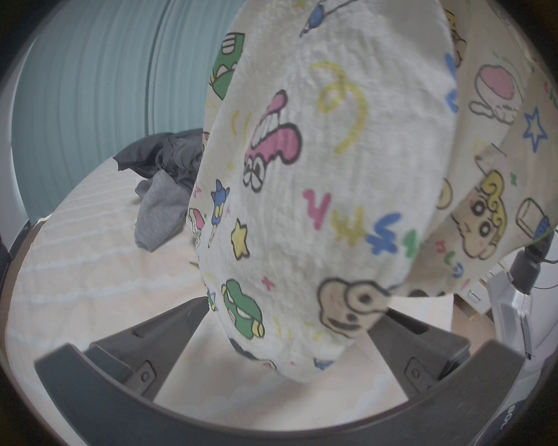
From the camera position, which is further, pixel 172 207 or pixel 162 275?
pixel 172 207

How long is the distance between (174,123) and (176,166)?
122.6cm

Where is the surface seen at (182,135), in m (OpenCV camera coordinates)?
(-0.207, -0.188, 0.268)

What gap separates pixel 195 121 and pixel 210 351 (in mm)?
1501

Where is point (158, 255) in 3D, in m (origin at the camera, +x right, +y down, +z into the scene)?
(-0.187, 0.050, 0.198)

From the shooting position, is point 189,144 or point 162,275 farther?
point 189,144

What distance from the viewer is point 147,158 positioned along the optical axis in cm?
24.6

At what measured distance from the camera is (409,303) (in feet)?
0.633

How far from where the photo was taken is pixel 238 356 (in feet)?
0.388

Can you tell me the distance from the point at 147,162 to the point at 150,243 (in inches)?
7.50

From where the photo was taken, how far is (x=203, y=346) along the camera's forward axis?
0.117 metres

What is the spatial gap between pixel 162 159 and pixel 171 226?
137 mm

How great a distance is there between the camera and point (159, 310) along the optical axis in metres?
0.133

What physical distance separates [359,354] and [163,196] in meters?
0.361

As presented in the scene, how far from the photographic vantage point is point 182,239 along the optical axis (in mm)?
236

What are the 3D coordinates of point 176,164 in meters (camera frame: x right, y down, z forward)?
(-0.175, -0.101, 0.223)

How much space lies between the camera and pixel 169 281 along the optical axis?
168 mm

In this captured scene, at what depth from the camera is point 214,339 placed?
0.127m

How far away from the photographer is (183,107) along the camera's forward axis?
92.0 cm

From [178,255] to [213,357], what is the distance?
15.6 cm
